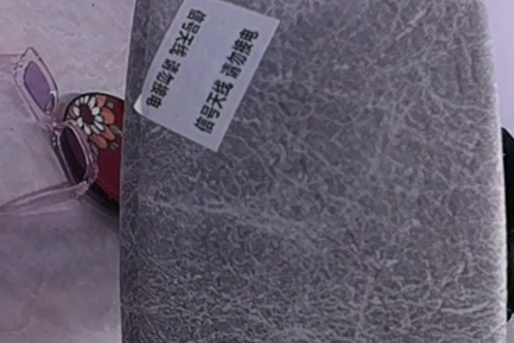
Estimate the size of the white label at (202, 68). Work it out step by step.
Real size ≈ 2.6 cm
Endpoints: (172, 130), (234, 5)
Size in pixels = √((234 - 172)² + (130 - 5)²) = 140 px
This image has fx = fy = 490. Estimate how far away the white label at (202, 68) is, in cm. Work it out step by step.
Depth = focal length × real size / size in pixels = 490 × 2.6 / 140 = 9.1 cm
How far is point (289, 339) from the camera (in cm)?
7.8
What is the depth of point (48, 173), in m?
0.372
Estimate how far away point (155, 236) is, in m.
0.084
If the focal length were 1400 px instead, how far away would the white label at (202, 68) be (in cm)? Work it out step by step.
Depth = focal length × real size / size in pixels = 1400 × 2.6 / 140 = 26.0 cm
